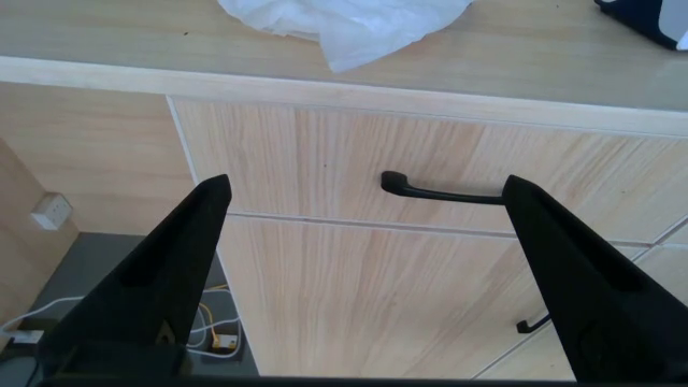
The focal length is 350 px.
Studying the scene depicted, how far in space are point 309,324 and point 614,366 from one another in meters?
0.49

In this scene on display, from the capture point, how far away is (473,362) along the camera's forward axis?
0.63m

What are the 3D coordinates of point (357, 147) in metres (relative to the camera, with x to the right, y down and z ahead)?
(0.012, -0.040, 0.288)

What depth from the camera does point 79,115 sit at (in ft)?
2.63

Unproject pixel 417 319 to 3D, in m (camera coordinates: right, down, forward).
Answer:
(0.109, 0.176, 0.508)

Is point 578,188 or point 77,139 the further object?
point 77,139

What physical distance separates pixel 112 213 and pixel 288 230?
0.95 meters

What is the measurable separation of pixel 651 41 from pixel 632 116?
4.23 inches

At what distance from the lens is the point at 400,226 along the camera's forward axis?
1.154 feet

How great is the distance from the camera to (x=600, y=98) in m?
0.25

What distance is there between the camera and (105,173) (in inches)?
36.97

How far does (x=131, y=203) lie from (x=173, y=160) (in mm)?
249

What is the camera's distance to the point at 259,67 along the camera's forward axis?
24.5cm

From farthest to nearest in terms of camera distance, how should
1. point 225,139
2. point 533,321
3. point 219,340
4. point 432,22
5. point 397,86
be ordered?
point 219,340 > point 533,321 > point 225,139 > point 397,86 > point 432,22

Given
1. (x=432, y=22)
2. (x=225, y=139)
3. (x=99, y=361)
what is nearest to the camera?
(x=99, y=361)

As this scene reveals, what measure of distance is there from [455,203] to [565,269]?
239mm

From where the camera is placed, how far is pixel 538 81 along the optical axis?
0.26 meters

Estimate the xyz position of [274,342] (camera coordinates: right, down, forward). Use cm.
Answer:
(-11.5, 24.7, 59.9)

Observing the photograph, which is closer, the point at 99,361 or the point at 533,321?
the point at 99,361

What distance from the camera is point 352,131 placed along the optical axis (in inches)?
10.89

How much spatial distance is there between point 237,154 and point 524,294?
38.2cm

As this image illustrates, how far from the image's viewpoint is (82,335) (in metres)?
0.06

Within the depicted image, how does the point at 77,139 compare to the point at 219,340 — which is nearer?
the point at 77,139
